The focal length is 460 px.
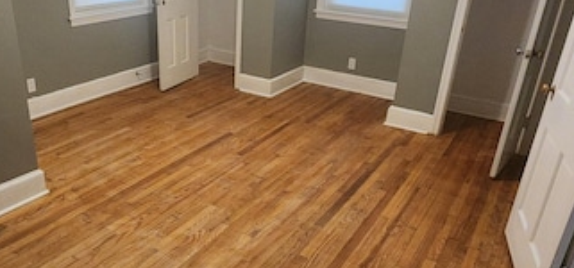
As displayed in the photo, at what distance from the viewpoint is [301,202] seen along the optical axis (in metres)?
2.77

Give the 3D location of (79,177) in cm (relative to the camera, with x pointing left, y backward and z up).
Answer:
(132, -280, -28)

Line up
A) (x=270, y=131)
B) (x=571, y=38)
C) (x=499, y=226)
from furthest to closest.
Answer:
(x=270, y=131)
(x=499, y=226)
(x=571, y=38)

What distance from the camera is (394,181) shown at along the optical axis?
3120 millimetres

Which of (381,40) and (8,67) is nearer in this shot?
(8,67)

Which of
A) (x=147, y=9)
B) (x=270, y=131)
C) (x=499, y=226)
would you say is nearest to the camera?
(x=499, y=226)

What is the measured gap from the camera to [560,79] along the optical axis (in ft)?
7.32

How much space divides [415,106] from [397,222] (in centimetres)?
152

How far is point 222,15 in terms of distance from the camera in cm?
539

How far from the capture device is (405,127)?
158 inches

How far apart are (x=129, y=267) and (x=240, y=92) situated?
272 centimetres

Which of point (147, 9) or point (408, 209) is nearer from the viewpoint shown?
point (408, 209)

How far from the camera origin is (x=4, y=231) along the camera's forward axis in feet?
7.30

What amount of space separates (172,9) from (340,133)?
1979mm

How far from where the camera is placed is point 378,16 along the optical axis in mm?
4503

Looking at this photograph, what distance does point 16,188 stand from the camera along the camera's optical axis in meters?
2.41

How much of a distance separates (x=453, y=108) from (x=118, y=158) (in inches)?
118

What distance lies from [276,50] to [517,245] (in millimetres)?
2733

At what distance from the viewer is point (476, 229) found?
2.66m

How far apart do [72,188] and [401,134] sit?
8.31ft

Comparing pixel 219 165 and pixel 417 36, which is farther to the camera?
pixel 417 36

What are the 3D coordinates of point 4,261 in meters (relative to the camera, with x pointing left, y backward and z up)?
(1.33, -2.02, -0.60)

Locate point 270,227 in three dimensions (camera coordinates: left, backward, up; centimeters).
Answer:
(10, -250, -51)
